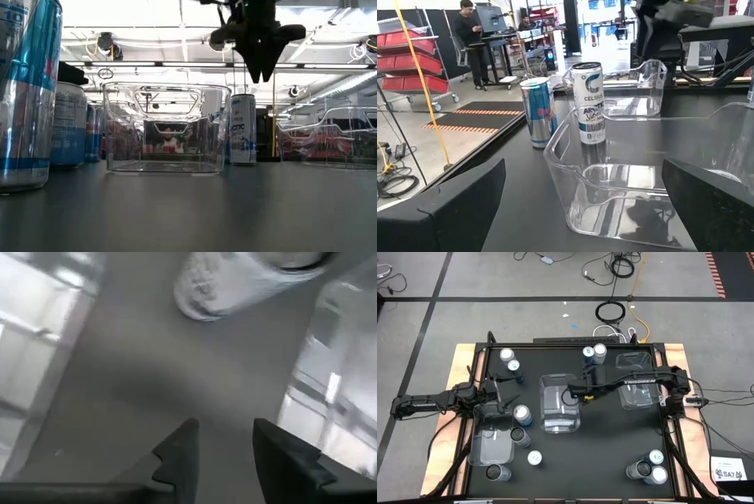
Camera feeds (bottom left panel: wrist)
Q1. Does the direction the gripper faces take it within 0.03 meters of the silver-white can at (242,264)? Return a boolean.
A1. False

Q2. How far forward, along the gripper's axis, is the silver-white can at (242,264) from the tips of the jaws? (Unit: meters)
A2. 0.041 meters.

